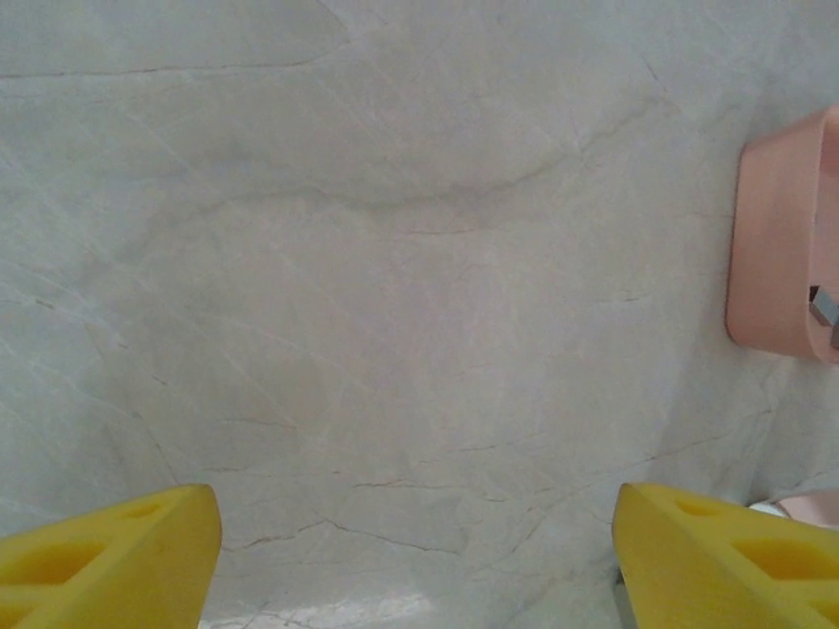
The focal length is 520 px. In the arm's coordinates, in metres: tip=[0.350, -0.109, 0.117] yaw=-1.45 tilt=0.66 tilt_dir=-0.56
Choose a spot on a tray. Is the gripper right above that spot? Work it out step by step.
Tray: pixel (774, 249)
Going straight down, the gripper lands at: (290, 428)
Gap right in the picture ≈ 0.233 m
Gap up in the picture ≈ 0.075 m
Picture right, in the arm's axes = (cos(yaw), sin(yaw)) = (cos(-1.45), sin(-1.45)) = (0.121, -0.993)
Picture up, in the arm's axes = (-sin(yaw), cos(yaw)) = (0.993, 0.121)
Move = gap right × picture right + gap up × picture up = 0.233 × (0.121, -0.993) + 0.075 × (0.993, 0.121) = (0.103, -0.222) m
New position = tip + move = (0.350, -0.109) + (0.103, -0.222) = (0.453, -0.331) m
Distance to move = √(0.103² + (-0.222)²) = 0.245 m
Lined up (within 0.02 m)? 0.245 ≥ 0.02, so no
